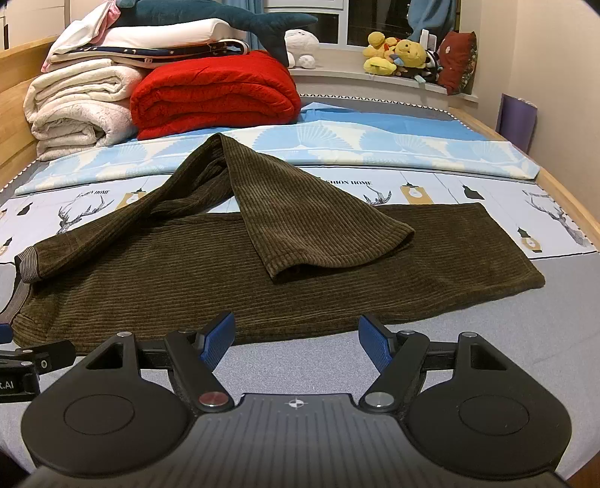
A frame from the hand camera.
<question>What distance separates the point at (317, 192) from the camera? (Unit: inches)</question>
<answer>19.6 in</answer>
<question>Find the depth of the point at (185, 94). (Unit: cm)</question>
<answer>72.7 cm</answer>
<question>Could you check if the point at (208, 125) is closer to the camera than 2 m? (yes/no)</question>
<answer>yes</answer>
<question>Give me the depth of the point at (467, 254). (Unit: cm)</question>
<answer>40.4 cm</answer>
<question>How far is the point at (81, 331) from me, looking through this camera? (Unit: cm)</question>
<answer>28.2 cm</answer>
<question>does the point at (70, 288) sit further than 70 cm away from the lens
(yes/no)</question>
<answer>no</answer>
